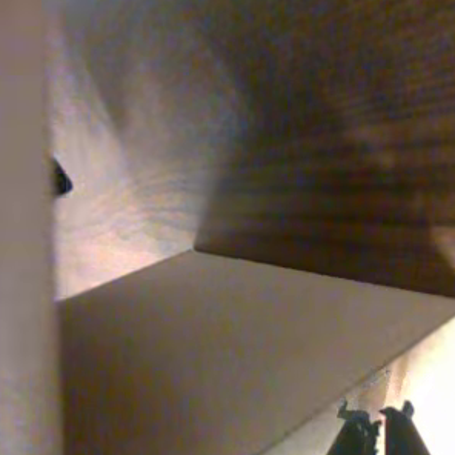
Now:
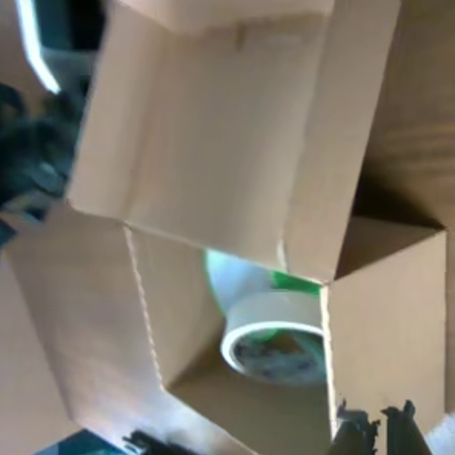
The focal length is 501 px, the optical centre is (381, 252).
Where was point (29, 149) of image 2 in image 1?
out of view
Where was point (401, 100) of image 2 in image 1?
[404, 45]
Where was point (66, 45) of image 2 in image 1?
out of view
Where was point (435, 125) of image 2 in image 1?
out of view
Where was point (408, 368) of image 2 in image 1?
out of view
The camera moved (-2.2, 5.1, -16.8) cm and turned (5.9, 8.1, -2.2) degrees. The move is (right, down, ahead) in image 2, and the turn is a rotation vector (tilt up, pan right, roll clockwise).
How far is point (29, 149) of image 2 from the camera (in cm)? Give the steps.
In image 1: out of view, so can't triangulate
Depth by eye ≈ 34.1 cm
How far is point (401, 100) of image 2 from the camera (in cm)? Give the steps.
In image 1: (404, 45)
Lens distortion: small
With the camera's turn undone = (404, 45) rotated by (-5.9, -8.1, 2.2) degrees = (340, 102)
Shift in x = 340 − 401 = -61 px
Pixels from centre = 340 − 381 = -41 px
Depth = (focal length × move right − pixels from centre × move ahead) ÷ shift = (501 × (-2.2) − (-41) × (-16.8)) ÷ (-61) = (-1102.2 − 688.8) ÷ (-61) = -1791 ÷ (-61) = 29.4 cm
